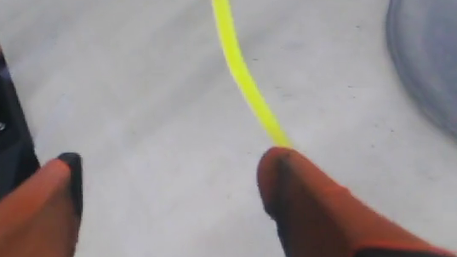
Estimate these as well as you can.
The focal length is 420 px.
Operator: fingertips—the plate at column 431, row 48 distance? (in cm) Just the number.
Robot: 29.0
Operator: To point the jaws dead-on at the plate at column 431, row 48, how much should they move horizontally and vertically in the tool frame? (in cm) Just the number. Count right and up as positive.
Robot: (+19.6, -2.6)
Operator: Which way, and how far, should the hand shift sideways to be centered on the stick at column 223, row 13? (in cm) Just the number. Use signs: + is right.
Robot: +4.7
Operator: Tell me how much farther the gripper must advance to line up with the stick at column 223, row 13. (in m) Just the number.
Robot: 0.343
